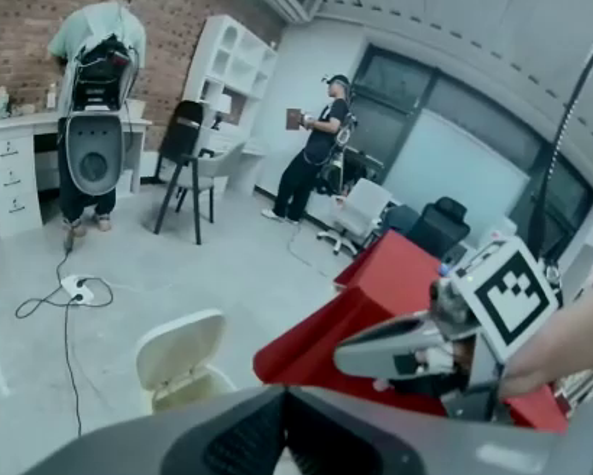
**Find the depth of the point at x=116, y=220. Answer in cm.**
140.6 cm

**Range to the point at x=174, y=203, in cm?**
201.5 cm

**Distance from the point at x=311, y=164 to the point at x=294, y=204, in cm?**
55.4 cm

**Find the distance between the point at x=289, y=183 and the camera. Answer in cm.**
250.3 cm

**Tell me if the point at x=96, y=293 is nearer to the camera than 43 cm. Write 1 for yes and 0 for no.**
0

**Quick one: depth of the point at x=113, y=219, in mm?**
1400 mm

